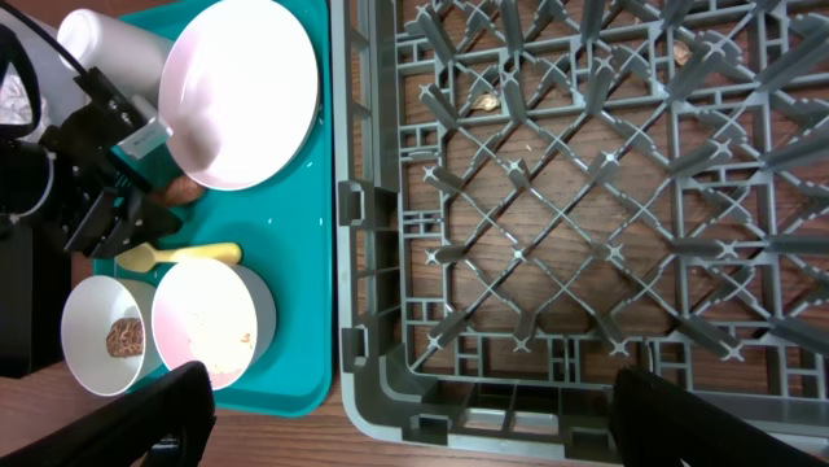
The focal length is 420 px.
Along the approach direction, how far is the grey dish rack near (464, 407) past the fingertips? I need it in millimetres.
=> 137 mm
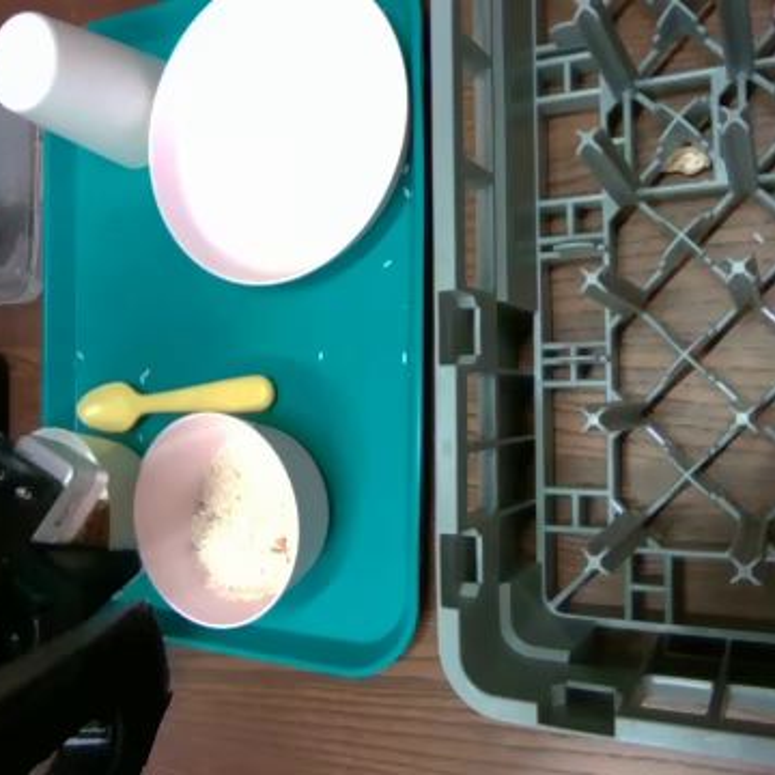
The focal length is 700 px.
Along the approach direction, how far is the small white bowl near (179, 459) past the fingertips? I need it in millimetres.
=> 279 mm
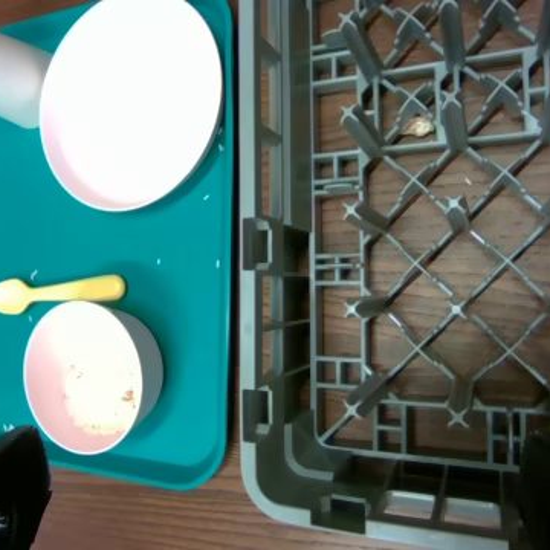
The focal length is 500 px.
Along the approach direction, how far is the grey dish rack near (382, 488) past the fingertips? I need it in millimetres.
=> 137 mm
